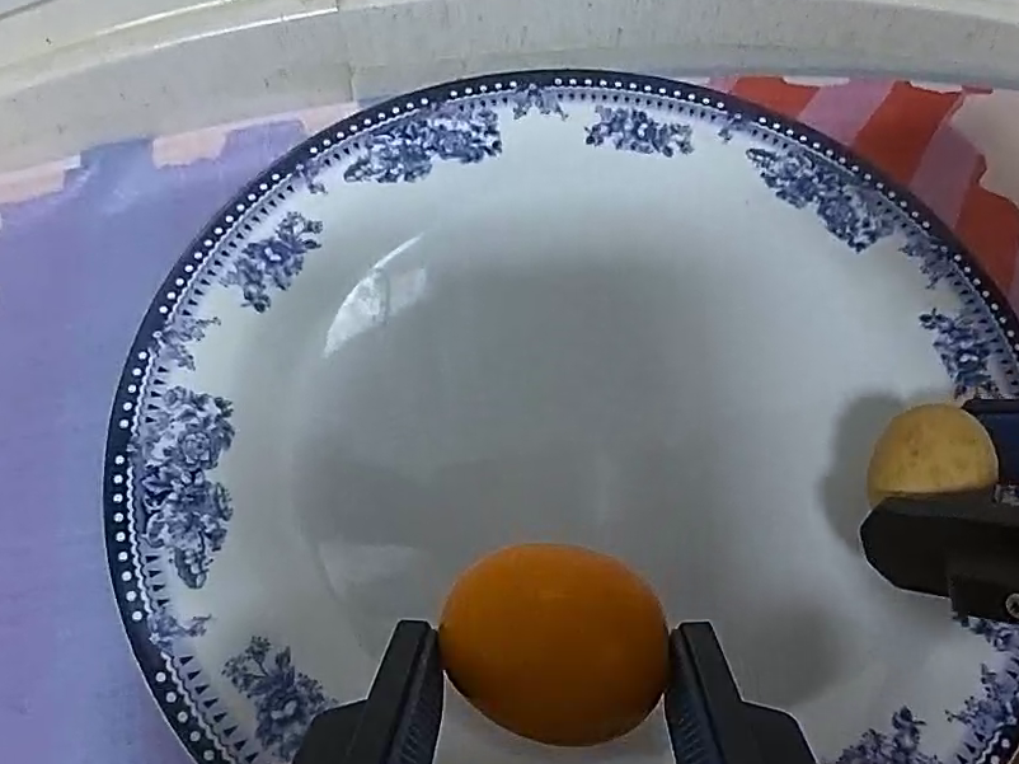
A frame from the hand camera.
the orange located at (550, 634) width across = 3 cm
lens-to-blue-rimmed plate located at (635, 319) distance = 18 cm
